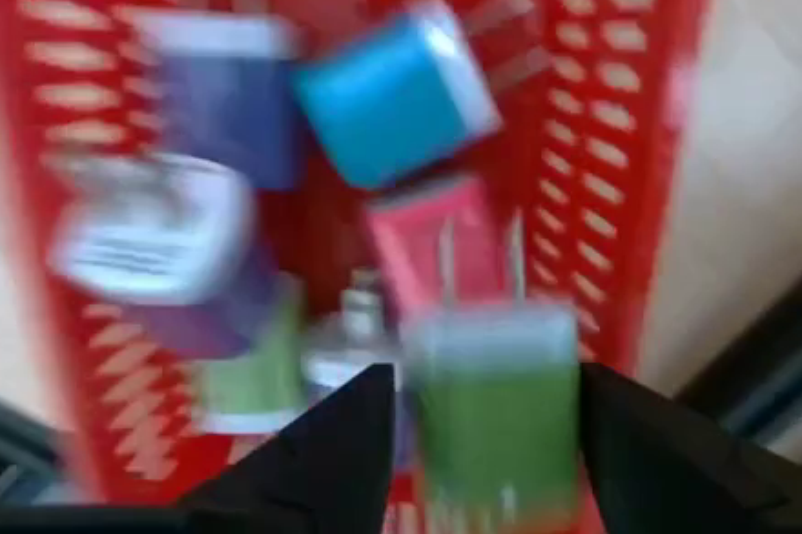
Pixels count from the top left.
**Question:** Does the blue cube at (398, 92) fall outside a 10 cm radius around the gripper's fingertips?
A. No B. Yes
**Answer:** A.

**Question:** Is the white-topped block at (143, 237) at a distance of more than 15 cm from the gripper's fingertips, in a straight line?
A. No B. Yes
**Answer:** A.

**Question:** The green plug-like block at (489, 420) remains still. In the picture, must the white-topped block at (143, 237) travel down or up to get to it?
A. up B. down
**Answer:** B.

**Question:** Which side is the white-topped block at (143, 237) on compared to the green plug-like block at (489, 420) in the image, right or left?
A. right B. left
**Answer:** B.

